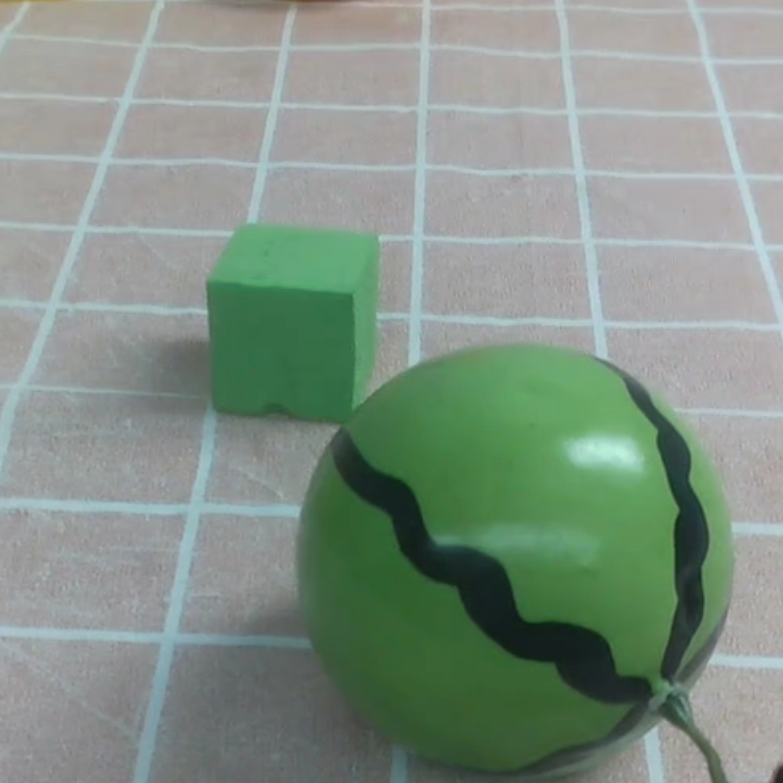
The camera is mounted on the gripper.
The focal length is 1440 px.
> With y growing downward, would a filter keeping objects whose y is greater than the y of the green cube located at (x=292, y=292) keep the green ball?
Yes.
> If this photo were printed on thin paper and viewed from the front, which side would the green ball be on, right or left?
Right.
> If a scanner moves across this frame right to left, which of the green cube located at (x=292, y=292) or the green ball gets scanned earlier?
The green ball.
